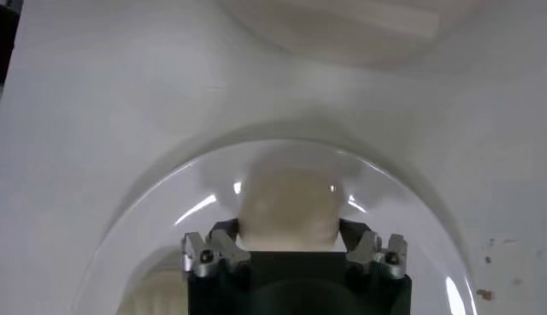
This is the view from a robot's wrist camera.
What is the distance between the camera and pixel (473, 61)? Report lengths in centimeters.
Around 26.2 cm

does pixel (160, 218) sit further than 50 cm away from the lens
No

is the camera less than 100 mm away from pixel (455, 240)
No

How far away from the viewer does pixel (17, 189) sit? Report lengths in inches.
Around 9.4 in

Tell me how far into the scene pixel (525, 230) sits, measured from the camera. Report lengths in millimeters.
Around 250 mm

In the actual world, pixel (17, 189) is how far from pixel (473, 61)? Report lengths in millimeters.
Around 425 mm

